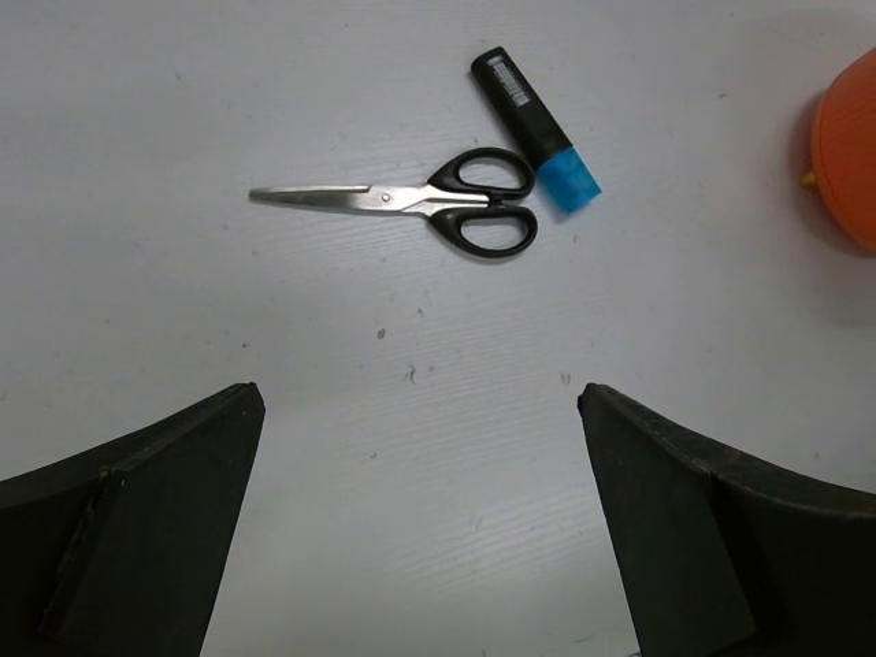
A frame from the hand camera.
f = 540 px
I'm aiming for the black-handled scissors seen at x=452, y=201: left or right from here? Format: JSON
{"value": "right"}

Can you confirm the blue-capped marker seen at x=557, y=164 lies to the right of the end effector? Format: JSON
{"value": true}

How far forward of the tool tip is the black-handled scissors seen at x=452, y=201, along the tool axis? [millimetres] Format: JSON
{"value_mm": 165}

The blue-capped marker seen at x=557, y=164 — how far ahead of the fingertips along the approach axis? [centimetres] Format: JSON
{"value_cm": 18.5}

